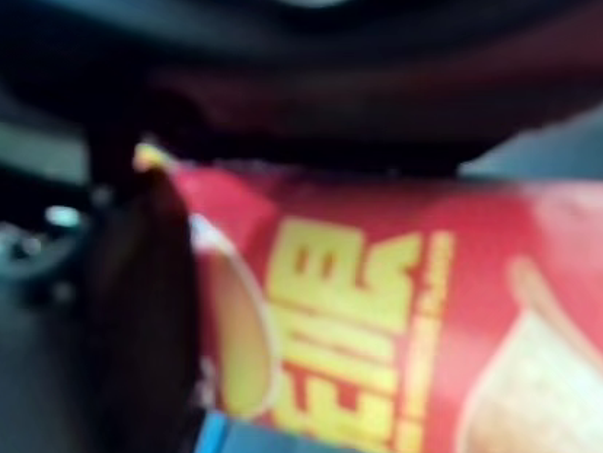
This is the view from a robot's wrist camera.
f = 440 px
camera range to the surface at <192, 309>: 0.085 m
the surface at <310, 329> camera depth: 0.083 m
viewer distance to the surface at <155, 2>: 0.050 m
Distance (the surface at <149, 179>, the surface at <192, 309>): 0.028 m
